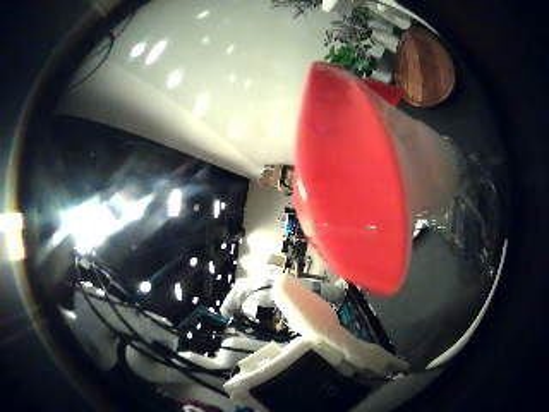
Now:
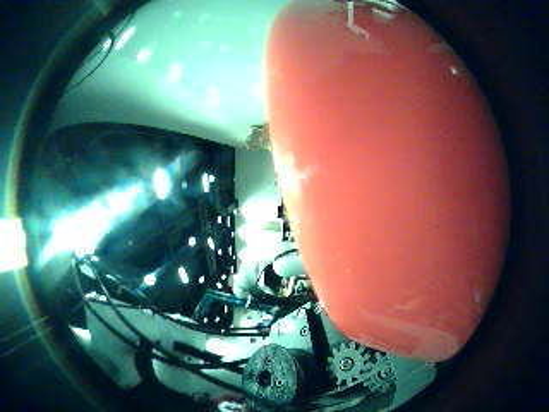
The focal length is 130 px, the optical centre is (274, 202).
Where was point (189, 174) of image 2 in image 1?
[201, 198]
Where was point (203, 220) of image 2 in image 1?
[208, 243]
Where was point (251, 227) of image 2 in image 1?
[254, 259]
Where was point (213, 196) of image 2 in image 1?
[222, 223]
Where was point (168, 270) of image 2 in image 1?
[165, 282]
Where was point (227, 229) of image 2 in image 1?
[230, 256]
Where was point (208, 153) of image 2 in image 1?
[222, 182]
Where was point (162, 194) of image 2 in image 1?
[171, 211]
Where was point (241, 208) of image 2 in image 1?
[247, 238]
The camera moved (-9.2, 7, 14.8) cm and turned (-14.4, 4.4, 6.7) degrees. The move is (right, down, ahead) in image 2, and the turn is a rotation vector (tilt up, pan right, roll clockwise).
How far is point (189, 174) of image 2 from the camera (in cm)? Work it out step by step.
Match in image 1: (201, 198)
Lens distortion: too large to triangulate
Depth by eye ≈ 318.0 cm
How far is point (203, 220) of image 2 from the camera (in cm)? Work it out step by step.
Match in image 1: (208, 243)
Lens distortion: too large to triangulate
Depth by eye ≈ 385.1 cm
